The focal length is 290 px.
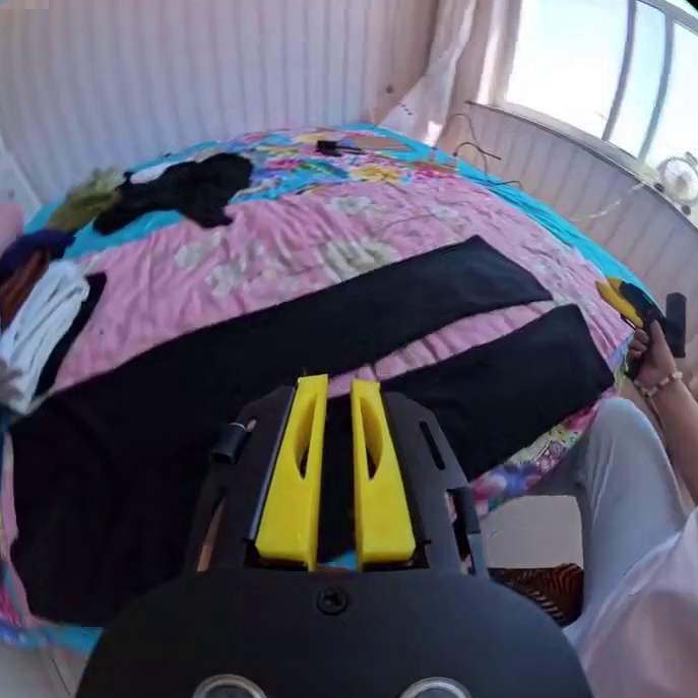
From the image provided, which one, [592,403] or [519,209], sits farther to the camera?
[519,209]

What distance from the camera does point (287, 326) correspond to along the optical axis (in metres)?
0.42

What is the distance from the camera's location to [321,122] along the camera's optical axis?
58.08 inches

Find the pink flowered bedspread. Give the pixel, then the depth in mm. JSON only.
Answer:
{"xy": [260, 255], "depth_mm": 545}

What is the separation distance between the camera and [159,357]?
371 mm

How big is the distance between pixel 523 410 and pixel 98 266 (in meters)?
0.92

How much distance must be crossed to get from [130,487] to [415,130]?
2127 millimetres

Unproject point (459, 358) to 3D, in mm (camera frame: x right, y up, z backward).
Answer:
(163, -12, -405)

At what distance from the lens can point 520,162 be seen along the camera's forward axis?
1.30m

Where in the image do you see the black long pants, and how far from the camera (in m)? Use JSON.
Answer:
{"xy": [189, 407], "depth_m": 0.326}

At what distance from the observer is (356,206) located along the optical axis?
2.252 feet

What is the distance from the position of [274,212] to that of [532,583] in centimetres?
89.9

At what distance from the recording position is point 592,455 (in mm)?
349

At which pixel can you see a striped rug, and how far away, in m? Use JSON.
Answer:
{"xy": [534, 580], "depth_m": 0.287}

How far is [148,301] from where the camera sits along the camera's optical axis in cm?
44.7

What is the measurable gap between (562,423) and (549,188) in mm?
1529

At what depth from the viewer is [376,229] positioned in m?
0.62

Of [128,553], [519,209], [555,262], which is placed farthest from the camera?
[519,209]

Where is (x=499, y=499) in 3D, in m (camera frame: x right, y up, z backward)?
(0.208, -0.201, -0.325)

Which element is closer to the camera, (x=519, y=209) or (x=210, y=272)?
(x=210, y=272)
